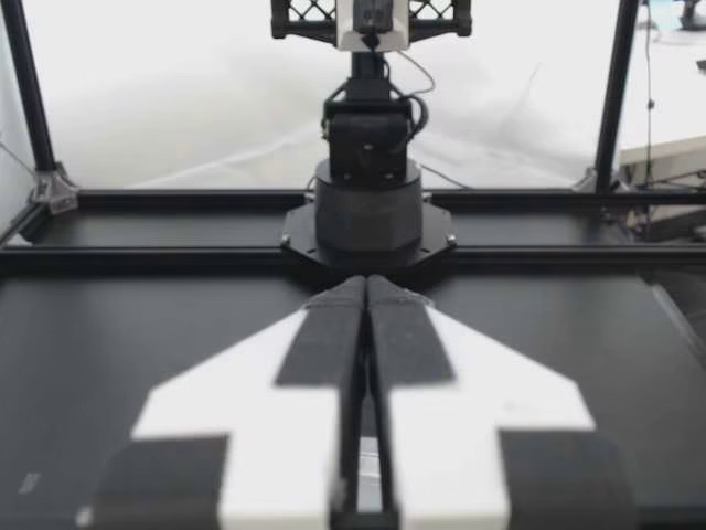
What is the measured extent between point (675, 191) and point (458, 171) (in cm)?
29.2

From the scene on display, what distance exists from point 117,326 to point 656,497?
0.493m

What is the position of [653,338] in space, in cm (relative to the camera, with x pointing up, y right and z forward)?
(-7.2, 25.9, 65.5)

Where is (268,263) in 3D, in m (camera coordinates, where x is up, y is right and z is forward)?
(-0.002, -0.118, 0.780)

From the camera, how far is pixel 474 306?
0.705 m

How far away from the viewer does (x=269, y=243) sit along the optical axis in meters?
0.834

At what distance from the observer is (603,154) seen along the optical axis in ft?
3.180

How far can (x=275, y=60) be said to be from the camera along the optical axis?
3.210 feet

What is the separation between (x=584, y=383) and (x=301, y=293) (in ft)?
0.966

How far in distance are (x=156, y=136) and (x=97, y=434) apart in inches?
21.89

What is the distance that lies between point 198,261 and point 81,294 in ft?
0.410

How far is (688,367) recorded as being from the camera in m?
0.616

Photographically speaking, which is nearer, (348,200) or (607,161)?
(348,200)

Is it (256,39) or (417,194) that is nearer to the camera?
(417,194)

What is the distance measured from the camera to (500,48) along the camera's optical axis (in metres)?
0.977

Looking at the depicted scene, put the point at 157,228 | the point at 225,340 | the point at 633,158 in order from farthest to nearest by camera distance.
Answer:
the point at 633,158
the point at 157,228
the point at 225,340

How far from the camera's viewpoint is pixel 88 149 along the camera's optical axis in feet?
3.220

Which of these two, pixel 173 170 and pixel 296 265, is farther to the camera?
pixel 173 170

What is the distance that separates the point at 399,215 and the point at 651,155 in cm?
56.3

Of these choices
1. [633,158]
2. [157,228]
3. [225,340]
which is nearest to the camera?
[225,340]

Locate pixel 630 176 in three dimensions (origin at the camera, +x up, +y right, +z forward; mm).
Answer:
(130, 390, 1074)

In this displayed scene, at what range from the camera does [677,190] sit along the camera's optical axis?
0.924m

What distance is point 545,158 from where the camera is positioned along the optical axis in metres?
1.032
